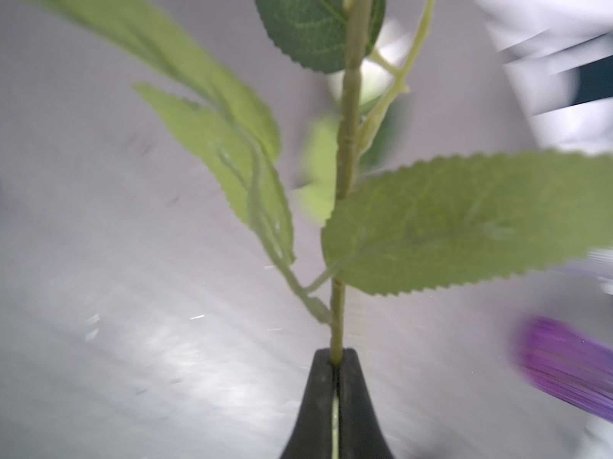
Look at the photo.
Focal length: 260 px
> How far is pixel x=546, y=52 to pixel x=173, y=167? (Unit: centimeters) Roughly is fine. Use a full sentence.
Pixel x=546, y=52 and pixel x=173, y=167 are 50 centimeters apart.
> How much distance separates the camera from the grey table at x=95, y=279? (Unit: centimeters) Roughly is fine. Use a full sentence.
The depth of the grey table at x=95, y=279 is 21 centimeters.
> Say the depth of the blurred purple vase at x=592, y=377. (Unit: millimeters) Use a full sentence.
The camera is separated from the blurred purple vase at x=592, y=377 by 312 millimeters.
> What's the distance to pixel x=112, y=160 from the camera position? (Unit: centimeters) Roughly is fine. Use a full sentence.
From the viewpoint of this photo, pixel x=112, y=160 is 21 centimeters away.
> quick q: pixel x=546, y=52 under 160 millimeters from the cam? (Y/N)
N.
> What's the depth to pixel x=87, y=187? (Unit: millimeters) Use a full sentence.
The camera is separated from pixel x=87, y=187 by 206 millimeters.
